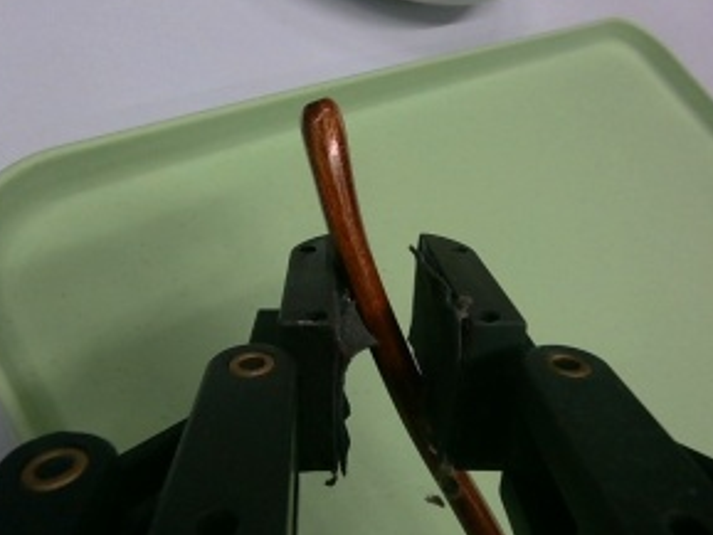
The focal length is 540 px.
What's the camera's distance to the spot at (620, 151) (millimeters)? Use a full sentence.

In this image, the depth of the spot at (620, 151) is roughly 276 mm.

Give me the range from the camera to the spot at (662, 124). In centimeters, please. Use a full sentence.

The distance from the camera to the spot at (662, 124) is 31 cm.

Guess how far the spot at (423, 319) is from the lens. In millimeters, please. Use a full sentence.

Relative to the camera, the spot at (423, 319) sits at a depth of 95 mm.

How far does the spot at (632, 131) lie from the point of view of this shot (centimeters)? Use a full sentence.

Relative to the camera, the spot at (632, 131) sits at a depth of 29 cm.

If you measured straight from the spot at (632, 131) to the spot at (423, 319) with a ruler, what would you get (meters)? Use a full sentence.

The distance of the spot at (632, 131) from the spot at (423, 319) is about 0.25 m.

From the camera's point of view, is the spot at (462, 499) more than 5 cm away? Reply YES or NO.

YES

